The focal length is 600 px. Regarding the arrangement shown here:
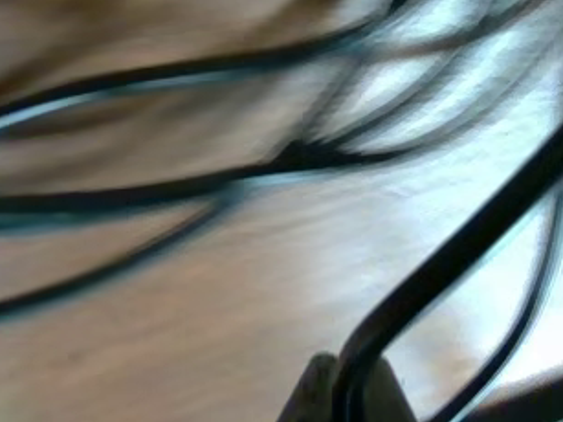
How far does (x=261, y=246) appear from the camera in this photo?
0.14 m

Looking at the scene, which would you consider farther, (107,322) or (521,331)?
(521,331)

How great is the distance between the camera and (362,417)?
0.239ft

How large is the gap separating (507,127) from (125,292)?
94mm

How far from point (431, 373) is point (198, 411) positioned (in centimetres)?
9.4

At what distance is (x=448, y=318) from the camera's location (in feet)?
0.66

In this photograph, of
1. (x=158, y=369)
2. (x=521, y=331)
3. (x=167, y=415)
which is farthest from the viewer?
(x=521, y=331)

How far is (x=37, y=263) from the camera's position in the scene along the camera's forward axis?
123mm

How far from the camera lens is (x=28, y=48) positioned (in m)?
0.09

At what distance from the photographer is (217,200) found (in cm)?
12.4

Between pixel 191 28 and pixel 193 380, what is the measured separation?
11.3cm

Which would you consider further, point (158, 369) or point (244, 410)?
point (244, 410)

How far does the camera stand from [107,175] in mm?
111

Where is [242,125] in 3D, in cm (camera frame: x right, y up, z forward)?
(-0.7, 1.6, 11.1)

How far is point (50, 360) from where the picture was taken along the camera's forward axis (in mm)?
148

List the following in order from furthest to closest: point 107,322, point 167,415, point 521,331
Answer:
1. point 521,331
2. point 167,415
3. point 107,322

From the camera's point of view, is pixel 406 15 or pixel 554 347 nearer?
pixel 406 15

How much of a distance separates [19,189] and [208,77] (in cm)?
3.8

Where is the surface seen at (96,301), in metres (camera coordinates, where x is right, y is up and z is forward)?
(-0.039, -0.019, 0.137)

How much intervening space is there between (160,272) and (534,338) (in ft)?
0.57

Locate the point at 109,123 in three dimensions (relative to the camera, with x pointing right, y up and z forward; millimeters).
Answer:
(-28, 15, 103)

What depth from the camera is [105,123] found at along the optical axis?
103mm

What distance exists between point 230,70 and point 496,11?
5.1 centimetres
